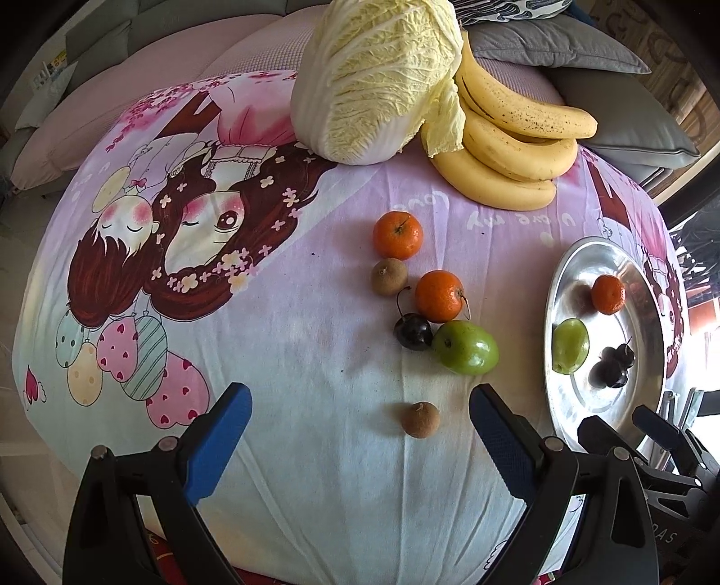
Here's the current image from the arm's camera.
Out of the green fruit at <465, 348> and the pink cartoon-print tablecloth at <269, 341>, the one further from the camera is the pink cartoon-print tablecloth.
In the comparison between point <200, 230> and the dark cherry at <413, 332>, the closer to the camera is the dark cherry at <413, 332>.
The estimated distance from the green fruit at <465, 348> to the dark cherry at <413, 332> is 4 centimeters.
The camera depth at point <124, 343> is 18 centimeters.
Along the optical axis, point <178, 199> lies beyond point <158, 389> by 4 centimeters.
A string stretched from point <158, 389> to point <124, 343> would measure 6 centimeters.
